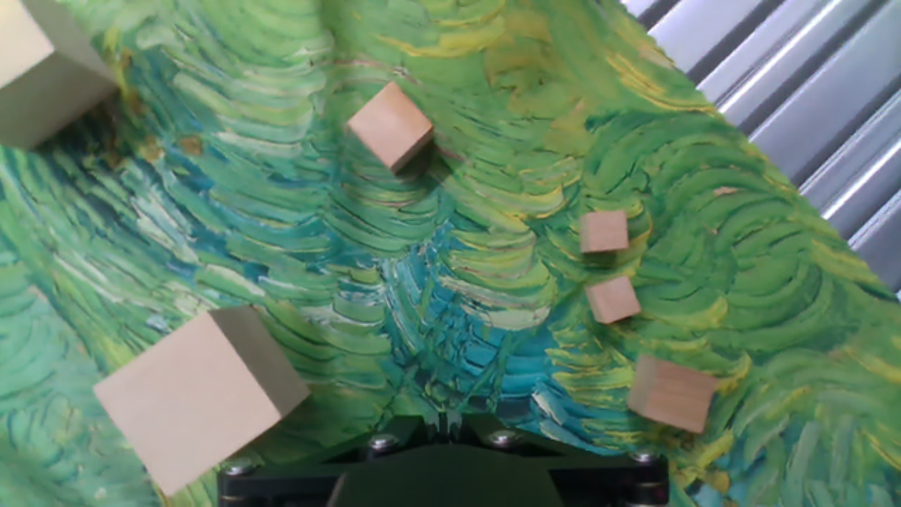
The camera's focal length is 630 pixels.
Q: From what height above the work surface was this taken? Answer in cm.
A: Roughly 33.7 cm
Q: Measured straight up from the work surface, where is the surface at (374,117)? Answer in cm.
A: Roughly 2.9 cm
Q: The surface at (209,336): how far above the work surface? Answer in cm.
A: Roughly 5.7 cm
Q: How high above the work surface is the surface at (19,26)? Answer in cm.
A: Roughly 5.9 cm
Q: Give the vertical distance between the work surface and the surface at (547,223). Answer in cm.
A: Roughly 0.0 cm
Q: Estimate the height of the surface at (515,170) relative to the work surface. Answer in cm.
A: Roughly 0.0 cm
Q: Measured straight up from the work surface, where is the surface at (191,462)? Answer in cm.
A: Roughly 5.7 cm
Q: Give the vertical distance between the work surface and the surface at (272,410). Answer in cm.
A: Roughly 5.6 cm
